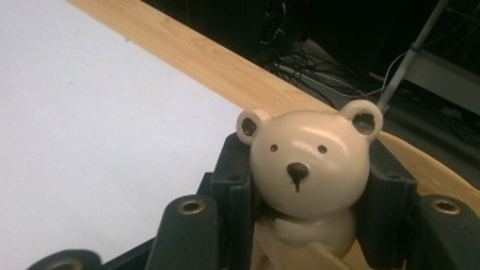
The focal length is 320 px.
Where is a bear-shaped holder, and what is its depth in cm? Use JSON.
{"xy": [310, 144], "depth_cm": 5.8}
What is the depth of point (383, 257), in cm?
7.3
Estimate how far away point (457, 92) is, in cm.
139.9
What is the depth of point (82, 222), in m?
0.14
